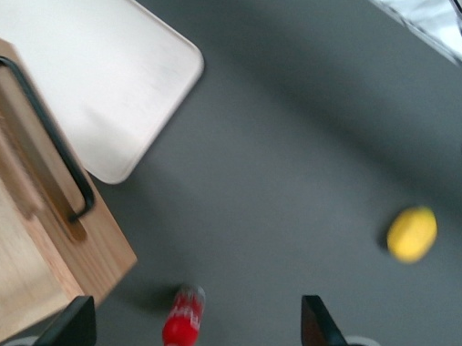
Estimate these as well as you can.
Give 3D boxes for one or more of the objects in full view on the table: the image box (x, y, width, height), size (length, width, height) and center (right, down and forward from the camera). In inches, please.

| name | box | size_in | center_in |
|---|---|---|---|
| yellow lemon | [387, 207, 50, 56] | [3.5, 2.3, 1.9] | [11.2, 3.7, 22.4] |

